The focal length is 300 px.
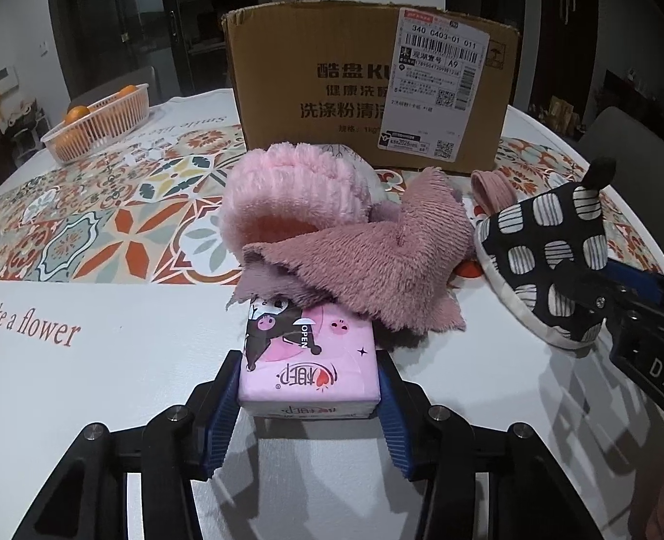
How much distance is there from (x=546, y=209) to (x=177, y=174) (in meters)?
0.32

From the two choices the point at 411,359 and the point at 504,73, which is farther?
the point at 504,73

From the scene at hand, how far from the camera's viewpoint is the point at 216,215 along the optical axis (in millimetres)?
216

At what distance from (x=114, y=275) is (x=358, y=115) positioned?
22.5 cm

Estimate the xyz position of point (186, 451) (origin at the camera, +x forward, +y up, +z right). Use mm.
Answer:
(58, -46, -36)

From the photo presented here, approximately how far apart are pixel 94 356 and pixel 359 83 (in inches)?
10.34

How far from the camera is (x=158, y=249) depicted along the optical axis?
0.627ft

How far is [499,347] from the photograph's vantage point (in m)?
0.14

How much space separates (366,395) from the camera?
3.68 inches

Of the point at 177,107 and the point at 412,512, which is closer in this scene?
the point at 412,512

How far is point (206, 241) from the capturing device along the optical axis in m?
0.20

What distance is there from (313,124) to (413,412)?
22.1cm

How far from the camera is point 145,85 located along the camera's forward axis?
450mm

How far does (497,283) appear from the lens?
0.542ft

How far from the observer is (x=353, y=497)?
93 mm

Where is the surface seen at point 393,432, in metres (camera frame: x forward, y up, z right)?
(0.079, -0.049, 0.020)

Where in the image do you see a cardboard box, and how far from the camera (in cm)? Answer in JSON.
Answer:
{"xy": [369, 84], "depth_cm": 19.6}

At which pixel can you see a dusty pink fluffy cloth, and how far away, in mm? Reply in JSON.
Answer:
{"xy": [374, 262], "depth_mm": 120}

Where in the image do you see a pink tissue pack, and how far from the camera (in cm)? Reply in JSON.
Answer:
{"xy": [306, 364], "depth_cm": 9.9}

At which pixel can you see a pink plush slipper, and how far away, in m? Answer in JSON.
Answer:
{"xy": [292, 190], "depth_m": 0.132}

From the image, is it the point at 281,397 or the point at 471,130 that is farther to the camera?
the point at 471,130
